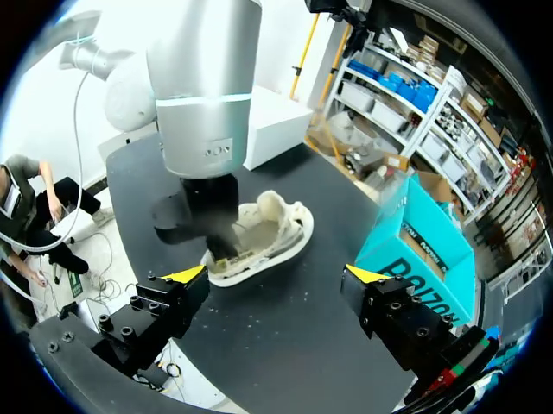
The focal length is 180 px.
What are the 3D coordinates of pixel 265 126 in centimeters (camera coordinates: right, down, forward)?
(-3.1, -20.4, 44.1)

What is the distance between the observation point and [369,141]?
1961 millimetres

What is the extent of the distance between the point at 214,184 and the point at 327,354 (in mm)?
368

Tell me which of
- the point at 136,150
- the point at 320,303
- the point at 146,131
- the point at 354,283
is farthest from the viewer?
the point at 146,131

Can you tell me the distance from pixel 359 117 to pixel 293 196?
7.795 ft

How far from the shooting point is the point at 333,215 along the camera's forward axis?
1.618 ft

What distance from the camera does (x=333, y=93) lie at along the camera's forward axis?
2.00 metres

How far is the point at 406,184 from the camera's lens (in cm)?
43.1

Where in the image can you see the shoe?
[276, 228]

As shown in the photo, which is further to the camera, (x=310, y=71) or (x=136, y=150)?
(x=310, y=71)

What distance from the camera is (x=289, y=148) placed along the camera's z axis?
25.33 inches

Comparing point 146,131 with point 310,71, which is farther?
point 310,71

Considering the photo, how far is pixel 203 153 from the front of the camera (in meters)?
0.14

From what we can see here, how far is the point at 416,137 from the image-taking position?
1510 millimetres

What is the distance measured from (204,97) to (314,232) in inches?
15.37

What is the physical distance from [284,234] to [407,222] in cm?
46.2

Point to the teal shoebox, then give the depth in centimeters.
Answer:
(423,251), 48.3 centimeters

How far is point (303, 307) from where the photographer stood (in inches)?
12.68

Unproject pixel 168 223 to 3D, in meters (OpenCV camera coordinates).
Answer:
(-0.125, 0.022, 0.183)
